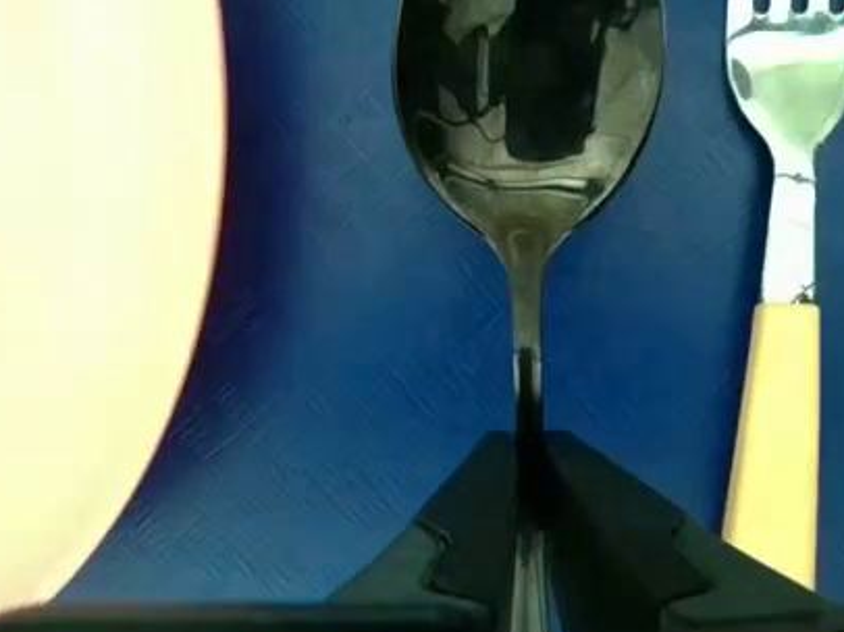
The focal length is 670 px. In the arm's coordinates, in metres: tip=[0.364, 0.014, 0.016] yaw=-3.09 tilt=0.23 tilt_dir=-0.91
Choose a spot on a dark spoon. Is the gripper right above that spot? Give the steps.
Dark spoon: at (531, 90)
Where the gripper would land: (545, 406)
Gap right in the picture ~ -0.002 m
Gap up in the picture ~ 0.056 m
Picture right, in the arm's axes = (cos(yaw), sin(yaw)) = (cos(-3.09), sin(-3.09)) = (-0.999, -0.052)
Picture up, in the arm's axes = (-sin(yaw), cos(yaw)) = (0.052, -0.999)
Move = gap right * picture right + gap up * picture up = -0.002 * (-0.999, -0.052) + 0.056 * (0.052, -0.999) = (0.005, -0.056) m
Target = tip + move = (0.364, 0.014) + (0.005, -0.056) = (0.369, -0.042) m
Distance to move = sqrt(0.005**2 + (-0.056)**2) = 0.056 m
Lined up (within 0.02 m)? 0.056 >= 0.02, so no
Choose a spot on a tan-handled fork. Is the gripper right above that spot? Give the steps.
Tan-handled fork: at (780, 277)
Where the gripper would land: (545, 406)
Gap right in the picture ~ 0.044 m
Gap up in the picture ~ 0.027 m
Picture right, in the arm's axes = (cos(yaw), sin(yaw)) = (cos(-3.09), sin(-3.09)) = (-0.999, -0.052)
Picture up, in the arm's axes = (-sin(yaw), cos(yaw)) = (0.052, -0.999)
Move = gap right * picture right + gap up * picture up = 0.044 * (-0.999, -0.052) + 0.027 * (0.052, -0.999) = (-0.043, -0.029) m
Target = tip + move = (0.364, 0.014) + (-0.043, -0.029) = (0.321, -0.015) m
Distance to move = sqrt((-0.043)**2 + (-0.029)**2) = 0.052 m
Lined up (within 0.02 m)? 0.052 >= 0.02, so no
